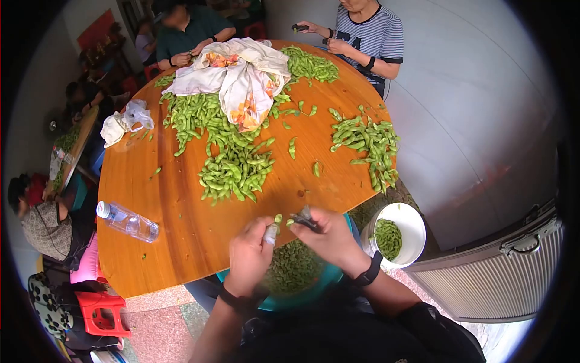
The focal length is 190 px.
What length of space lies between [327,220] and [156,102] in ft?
2.910

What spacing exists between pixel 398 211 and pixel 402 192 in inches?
22.19

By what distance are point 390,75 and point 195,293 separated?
1.170 metres

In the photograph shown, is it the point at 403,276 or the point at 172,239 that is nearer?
the point at 172,239

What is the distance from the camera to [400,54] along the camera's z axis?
1.959 ft

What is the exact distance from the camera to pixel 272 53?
1.573 ft

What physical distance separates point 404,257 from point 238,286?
95.3cm

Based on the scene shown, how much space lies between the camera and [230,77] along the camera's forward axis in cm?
42.2

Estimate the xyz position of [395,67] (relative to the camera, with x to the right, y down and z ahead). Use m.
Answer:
(0.518, -0.542, 0.646)

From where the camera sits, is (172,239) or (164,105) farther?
(164,105)

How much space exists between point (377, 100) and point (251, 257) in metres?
0.615

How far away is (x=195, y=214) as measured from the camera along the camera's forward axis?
1.314 ft

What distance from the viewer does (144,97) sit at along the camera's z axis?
727 millimetres

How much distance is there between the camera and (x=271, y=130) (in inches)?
19.67

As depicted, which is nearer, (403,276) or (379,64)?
(379,64)

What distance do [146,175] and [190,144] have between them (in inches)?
7.19

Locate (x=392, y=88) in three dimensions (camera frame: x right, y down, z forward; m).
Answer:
(0.672, -0.586, 0.934)

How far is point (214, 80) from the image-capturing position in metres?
0.444

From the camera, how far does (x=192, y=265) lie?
13.55 inches

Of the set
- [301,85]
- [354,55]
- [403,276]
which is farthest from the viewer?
[403,276]

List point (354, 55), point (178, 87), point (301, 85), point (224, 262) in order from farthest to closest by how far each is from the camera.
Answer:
point (354, 55) → point (301, 85) → point (178, 87) → point (224, 262)

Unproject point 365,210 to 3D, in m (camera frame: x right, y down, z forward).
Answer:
(0.550, 0.205, 1.210)

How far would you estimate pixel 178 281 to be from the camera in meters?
0.326
